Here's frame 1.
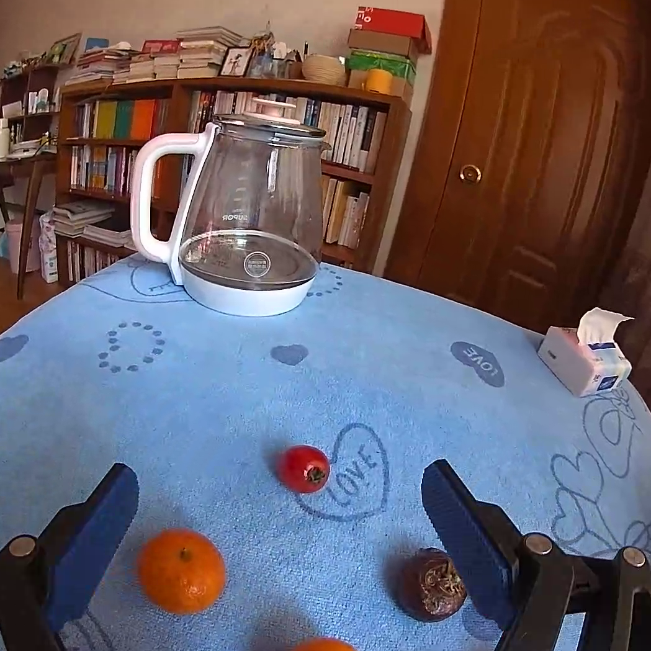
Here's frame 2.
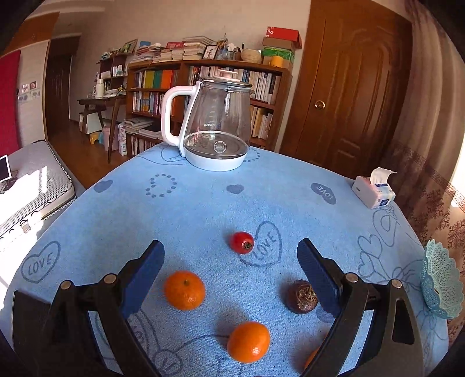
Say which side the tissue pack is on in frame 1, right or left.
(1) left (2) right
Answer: 2
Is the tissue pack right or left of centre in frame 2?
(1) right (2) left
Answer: 1
